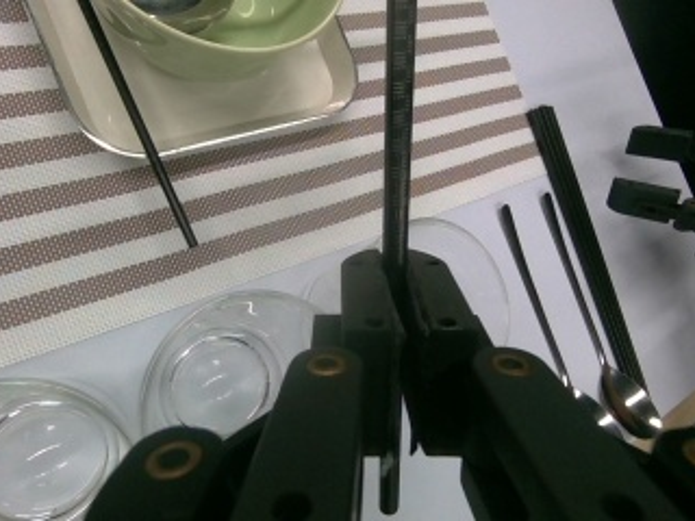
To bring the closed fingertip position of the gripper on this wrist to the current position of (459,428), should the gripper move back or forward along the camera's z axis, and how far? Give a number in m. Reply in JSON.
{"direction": "back", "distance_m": 0.032}

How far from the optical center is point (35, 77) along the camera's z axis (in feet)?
0.71

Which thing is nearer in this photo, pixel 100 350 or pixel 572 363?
pixel 100 350

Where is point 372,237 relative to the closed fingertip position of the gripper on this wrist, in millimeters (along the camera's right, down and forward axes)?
(6, -21, 165)

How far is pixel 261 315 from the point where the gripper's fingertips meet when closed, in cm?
14.0

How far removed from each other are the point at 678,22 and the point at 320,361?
57.9 cm

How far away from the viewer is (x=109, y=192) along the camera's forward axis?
221mm

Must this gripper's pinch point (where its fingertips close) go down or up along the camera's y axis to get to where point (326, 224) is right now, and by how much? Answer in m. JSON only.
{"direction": "up", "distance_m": 0.028}

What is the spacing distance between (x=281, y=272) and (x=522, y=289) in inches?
6.70

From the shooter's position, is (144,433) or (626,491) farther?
(144,433)

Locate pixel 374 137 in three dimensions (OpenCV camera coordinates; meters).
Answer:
(0.017, -0.076, 0.291)

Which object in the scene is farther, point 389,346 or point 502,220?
point 502,220

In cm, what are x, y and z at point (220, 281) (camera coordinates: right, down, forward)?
(-6.4, 1.0, 23.6)

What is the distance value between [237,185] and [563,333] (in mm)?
242

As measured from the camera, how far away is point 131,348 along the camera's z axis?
0.21 metres

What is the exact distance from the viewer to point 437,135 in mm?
312

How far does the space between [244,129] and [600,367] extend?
29.4cm

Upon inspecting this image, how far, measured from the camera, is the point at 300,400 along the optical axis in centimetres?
6.5

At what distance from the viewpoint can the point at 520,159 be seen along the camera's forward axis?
1.120 feet

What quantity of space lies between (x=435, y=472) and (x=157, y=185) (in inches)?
8.55

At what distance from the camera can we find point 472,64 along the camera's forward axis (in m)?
0.34

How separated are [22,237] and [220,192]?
9.0cm

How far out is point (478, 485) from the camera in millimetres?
74

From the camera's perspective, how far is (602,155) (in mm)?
384

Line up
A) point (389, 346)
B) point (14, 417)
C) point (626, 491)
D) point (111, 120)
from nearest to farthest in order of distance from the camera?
1. point (626, 491)
2. point (389, 346)
3. point (14, 417)
4. point (111, 120)

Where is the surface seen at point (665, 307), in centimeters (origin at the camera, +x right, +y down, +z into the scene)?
(26.0, 3.8, 38.4)

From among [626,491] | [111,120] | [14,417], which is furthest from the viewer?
[111,120]
